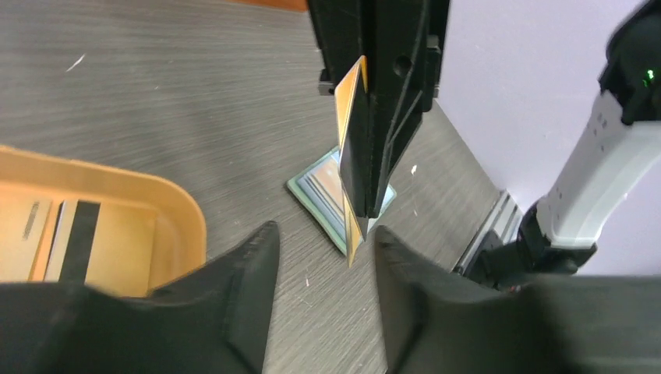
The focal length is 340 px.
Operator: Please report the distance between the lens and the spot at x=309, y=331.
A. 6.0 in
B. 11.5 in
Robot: B. 11.5 in
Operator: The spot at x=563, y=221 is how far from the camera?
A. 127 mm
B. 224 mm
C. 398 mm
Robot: C. 398 mm
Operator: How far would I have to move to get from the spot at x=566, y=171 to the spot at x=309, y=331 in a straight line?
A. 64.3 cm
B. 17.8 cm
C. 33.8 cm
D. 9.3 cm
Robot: C. 33.8 cm
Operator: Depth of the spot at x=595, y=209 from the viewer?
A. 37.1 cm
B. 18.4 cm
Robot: A. 37.1 cm
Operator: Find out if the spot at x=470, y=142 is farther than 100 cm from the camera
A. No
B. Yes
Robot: A. No
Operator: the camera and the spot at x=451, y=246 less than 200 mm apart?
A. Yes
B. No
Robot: B. No
